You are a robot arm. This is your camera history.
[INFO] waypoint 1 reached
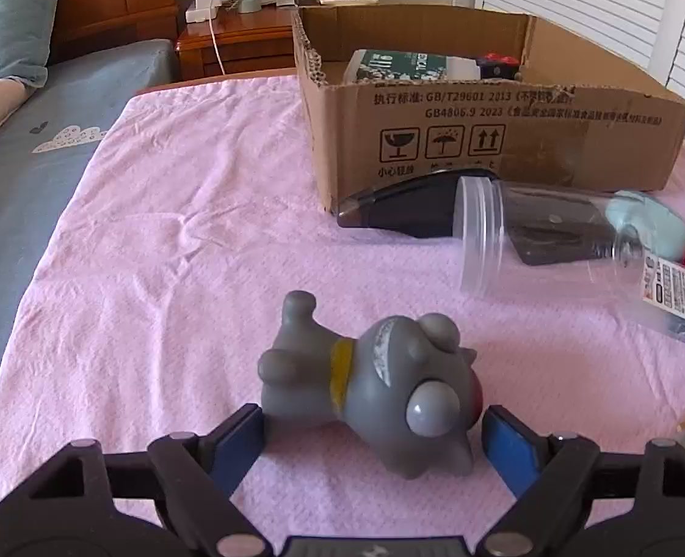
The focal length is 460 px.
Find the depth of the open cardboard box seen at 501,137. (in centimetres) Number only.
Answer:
22.5
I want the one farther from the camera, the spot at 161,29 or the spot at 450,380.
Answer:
spot at 161,29
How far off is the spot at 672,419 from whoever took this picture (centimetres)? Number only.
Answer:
15.0
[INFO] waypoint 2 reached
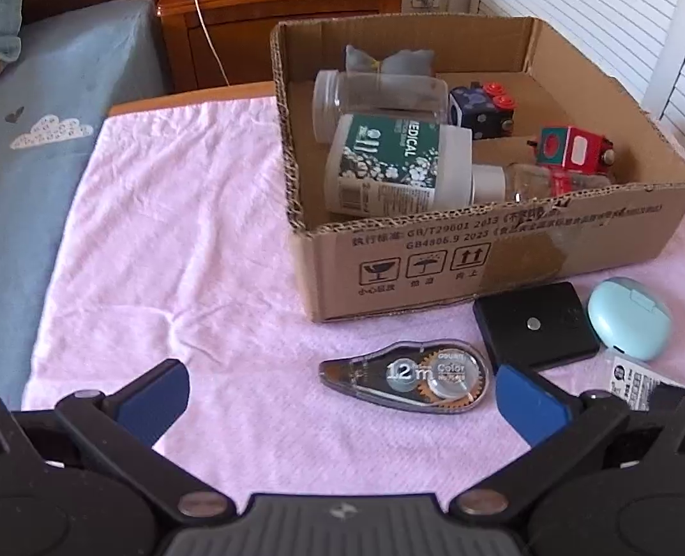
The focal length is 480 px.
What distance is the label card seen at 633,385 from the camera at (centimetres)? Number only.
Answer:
22.7
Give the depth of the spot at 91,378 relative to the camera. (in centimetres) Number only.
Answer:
24.2
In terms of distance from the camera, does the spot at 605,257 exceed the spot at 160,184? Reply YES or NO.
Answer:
NO.
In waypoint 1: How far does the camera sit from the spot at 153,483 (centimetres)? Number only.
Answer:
8.4
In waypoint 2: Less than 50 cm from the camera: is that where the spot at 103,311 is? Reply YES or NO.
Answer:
YES.
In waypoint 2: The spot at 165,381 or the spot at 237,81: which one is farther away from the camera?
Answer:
spot at 237,81
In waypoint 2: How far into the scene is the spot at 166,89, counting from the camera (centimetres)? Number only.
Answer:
86.6
